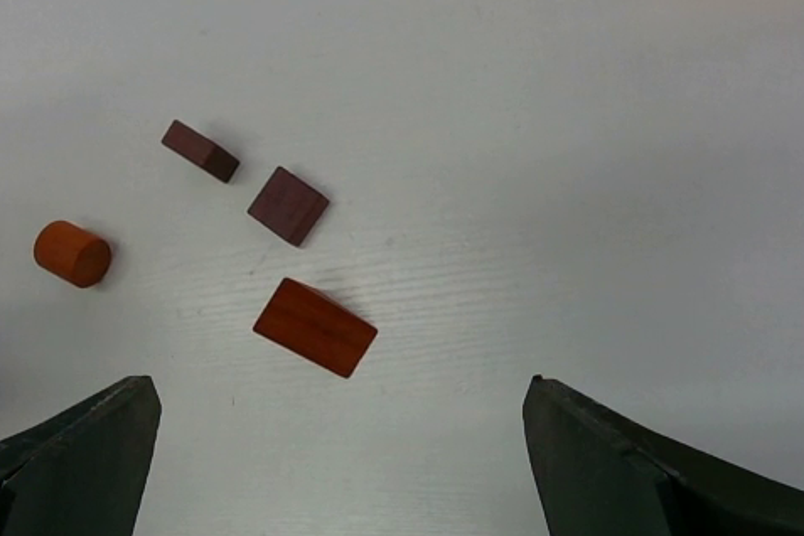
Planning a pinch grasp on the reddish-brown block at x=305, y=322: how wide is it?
Around 0.029 m.
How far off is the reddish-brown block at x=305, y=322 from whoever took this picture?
Around 0.312 m.
